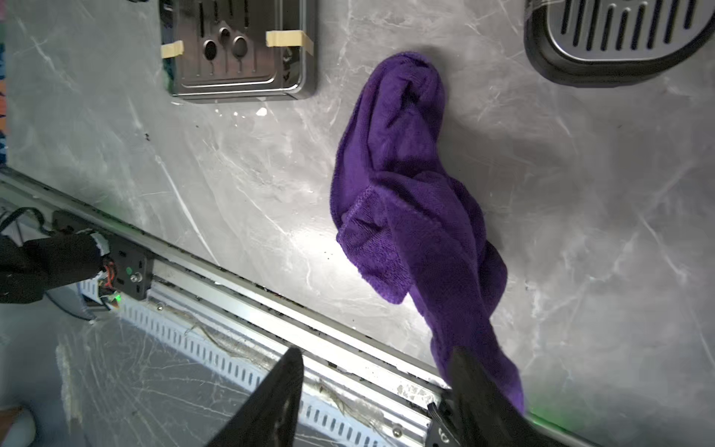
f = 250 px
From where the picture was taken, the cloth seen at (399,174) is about 0.194 m away.
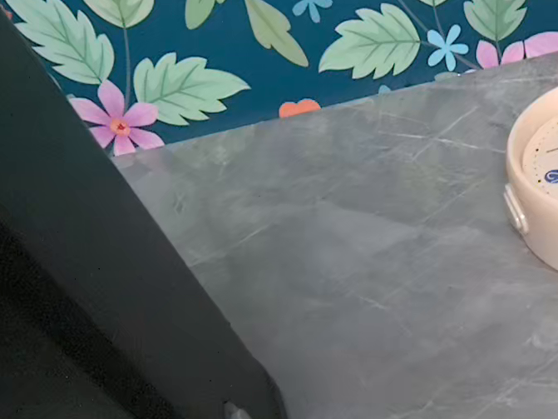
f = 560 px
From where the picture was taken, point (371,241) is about 0.310 m away.
